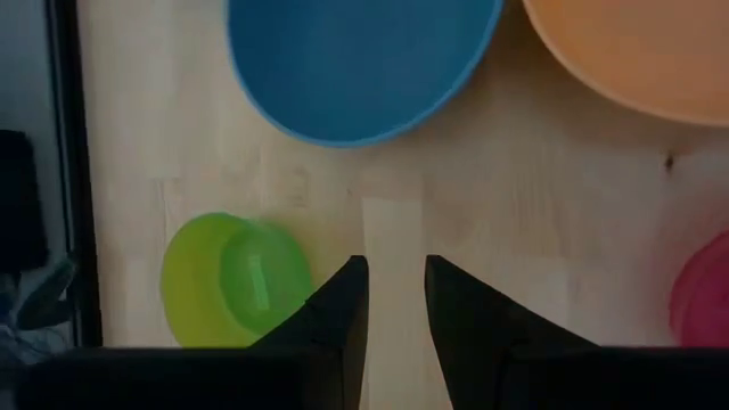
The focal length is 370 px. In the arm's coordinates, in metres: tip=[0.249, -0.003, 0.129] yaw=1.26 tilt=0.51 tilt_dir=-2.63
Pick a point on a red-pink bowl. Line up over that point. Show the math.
Red-pink bowl: pixel (701, 302)
Spot straight below the gripper: (464, 236)
Offset right in the image ≈ 0.120 m
Offset up in the image ≈ -0.030 m
Image right, in the arm's axes = (cos(yaw), sin(yaw)) = (cos(1.26), sin(1.26)) = (0.306, 0.952)
Image up, in the arm's axes = (-sin(yaw), cos(yaw)) = (-0.952, 0.306)
Move = offset right · image right + offset up · image up = 0.120 · (0.306, 0.952) + (-0.030) · (-0.952, 0.306) = (0.065, 0.105) m
Target = tip + move = (0.249, -0.003) + (0.065, 0.105) = (0.314, 0.102) m
Distance to move = √(0.065² + 0.105²) = 0.123 m
Lined up already (within 0.02 m)? 0.123 ≥ 0.02, so no
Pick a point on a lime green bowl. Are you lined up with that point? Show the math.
Lime green bowl: pixel (234, 279)
Spot straight below the gripper: (464, 236)
Offset right in the image ≈ -0.183 m
Offset up in the image ≈ -0.041 m
Image right, in the arm's axes = (cos(yaw), sin(yaw)) = (cos(1.26), sin(1.26)) = (0.306, 0.952)
Image up, in the arm's axes = (-sin(yaw), cos(yaw)) = (-0.952, 0.306)
Move = offset right · image right + offset up · image up = -0.183 · (0.306, 0.952) + (-0.041) · (-0.952, 0.306) = (-0.017, -0.187) m
Target = tip + move = (0.249, -0.003) + (-0.017, -0.187) = (0.232, -0.190) m
Distance to move = √((-0.017)² + (-0.187)²) = 0.188 m
Lined up (within 0.02 m)? 0.188 ≥ 0.02, so no
